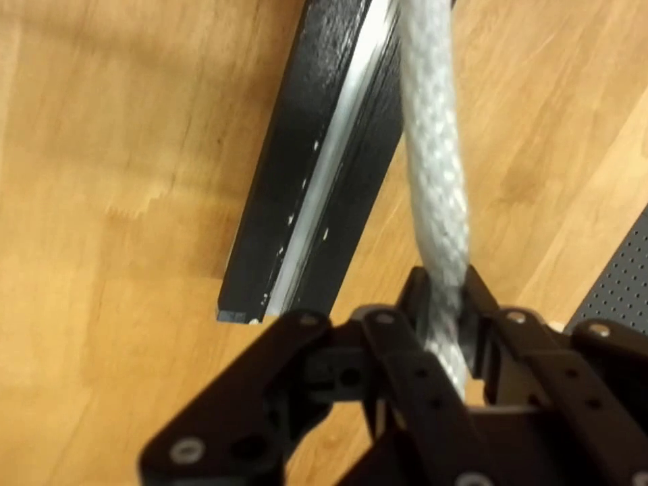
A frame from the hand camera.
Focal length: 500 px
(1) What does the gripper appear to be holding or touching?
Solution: It appears to be holding a white braided rope between its black fingers.
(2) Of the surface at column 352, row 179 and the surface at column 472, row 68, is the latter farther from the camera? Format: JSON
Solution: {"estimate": true}
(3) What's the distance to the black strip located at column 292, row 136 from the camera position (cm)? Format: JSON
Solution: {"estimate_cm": 25}
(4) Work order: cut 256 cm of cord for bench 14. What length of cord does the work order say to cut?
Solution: The work order says to cut 256 cm of cord.
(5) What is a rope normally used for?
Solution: Tying or pulling things
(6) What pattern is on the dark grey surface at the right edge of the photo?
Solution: Rows of small dots
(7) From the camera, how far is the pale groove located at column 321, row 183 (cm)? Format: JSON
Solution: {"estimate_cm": 27}
